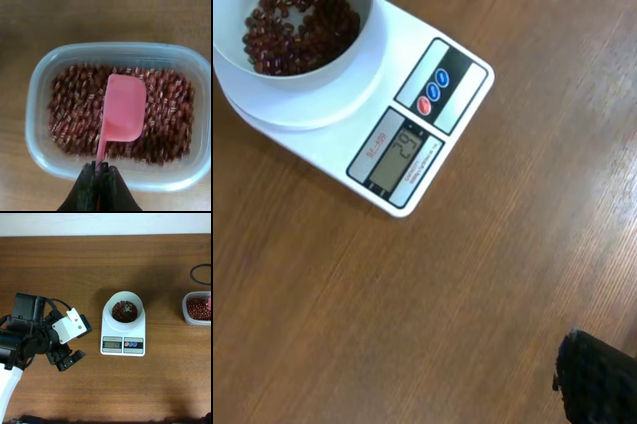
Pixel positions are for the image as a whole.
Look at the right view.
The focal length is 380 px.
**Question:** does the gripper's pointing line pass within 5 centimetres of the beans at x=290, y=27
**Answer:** no

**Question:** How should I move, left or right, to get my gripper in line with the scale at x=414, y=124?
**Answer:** right

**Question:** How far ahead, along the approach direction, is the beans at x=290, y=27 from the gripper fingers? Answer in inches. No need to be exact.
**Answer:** around 10 inches

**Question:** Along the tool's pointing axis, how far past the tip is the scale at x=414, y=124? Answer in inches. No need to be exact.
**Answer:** around 10 inches

